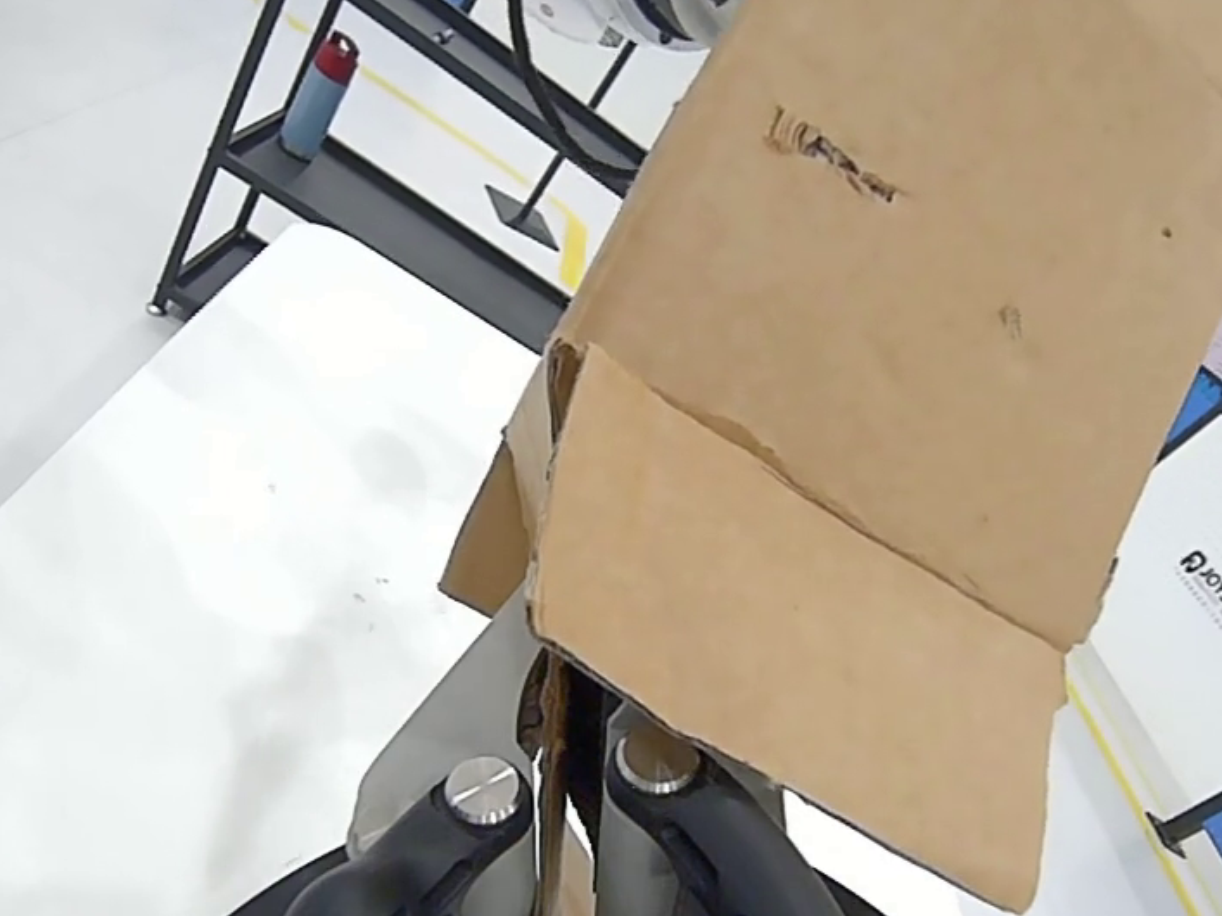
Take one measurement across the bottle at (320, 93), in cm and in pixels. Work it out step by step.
Actual size ≈ 21.2 cm
Edge pixels: (290, 155), (348, 39)
Size in the image = √((348 - 290)² + (155 - 39)²) = 130 px
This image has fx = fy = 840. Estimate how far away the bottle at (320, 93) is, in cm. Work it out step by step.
Depth = focal length × actual size / size in the image = 840 × 21.2 / 130 = 137.0 cm
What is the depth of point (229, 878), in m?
0.29
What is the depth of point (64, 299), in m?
1.21
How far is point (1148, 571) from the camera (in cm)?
317.9
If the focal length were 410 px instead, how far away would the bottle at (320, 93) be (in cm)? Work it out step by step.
Depth = focal length × actual size / size in the image = 410 × 21.2 / 130 = 66.9 cm
